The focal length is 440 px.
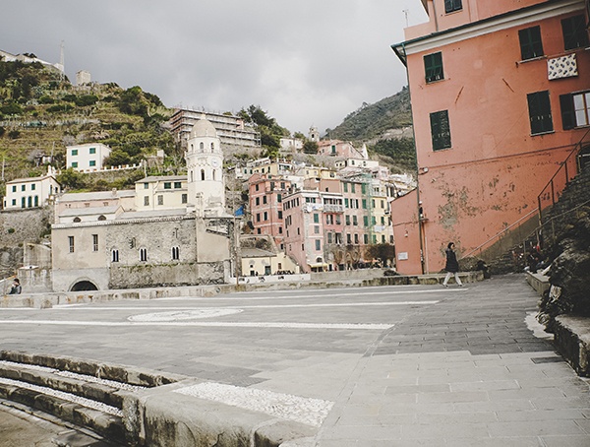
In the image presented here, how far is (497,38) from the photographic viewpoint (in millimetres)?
19516

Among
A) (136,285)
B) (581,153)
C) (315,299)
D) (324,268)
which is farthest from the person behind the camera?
(324,268)

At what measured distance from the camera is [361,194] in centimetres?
6950

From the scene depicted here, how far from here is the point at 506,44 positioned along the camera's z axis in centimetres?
1936

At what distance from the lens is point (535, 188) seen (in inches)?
709

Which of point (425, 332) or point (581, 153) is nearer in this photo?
point (425, 332)

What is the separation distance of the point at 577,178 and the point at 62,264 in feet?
171

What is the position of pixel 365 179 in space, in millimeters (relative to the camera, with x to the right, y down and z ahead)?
(11560, -7195, 71875)

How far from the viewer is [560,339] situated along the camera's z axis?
3701 millimetres

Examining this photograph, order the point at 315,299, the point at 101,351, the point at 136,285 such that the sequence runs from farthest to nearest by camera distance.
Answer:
the point at 136,285, the point at 315,299, the point at 101,351

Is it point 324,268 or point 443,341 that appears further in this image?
point 324,268

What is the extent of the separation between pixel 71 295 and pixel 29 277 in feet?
127

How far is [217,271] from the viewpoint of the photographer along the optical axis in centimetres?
4988

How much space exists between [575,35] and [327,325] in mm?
18263

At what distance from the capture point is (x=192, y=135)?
6253cm

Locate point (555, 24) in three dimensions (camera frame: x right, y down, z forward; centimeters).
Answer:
(1093, -837, 1838)

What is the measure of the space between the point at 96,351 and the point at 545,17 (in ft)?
69.1

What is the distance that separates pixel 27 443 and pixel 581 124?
20.4 meters

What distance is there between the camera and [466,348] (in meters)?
4.36

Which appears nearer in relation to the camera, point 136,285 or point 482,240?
point 482,240

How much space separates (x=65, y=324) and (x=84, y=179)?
72.6m

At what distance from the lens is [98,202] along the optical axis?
62.6 metres

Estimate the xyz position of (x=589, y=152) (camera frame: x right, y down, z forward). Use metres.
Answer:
(11.08, -2.68, 16.45)
